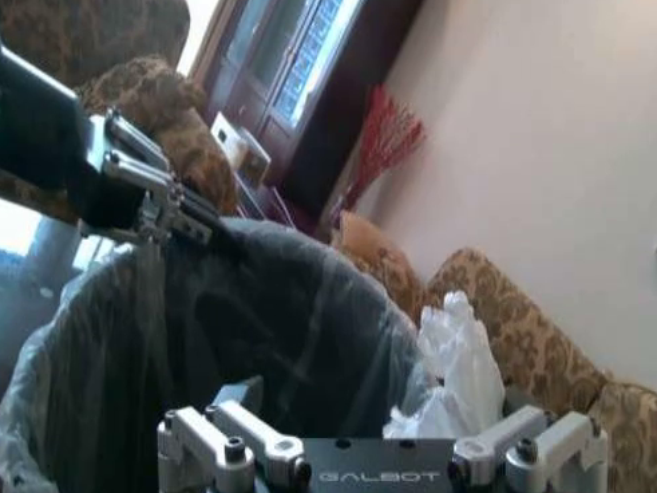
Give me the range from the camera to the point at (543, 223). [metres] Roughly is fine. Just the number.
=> 2.1
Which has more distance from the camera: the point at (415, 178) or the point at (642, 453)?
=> point at (415, 178)
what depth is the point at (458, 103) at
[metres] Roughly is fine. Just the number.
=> 2.6
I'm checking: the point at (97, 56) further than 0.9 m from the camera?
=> yep
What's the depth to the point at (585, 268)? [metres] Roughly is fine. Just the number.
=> 1.9
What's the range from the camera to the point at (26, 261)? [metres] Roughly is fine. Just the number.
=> 0.8
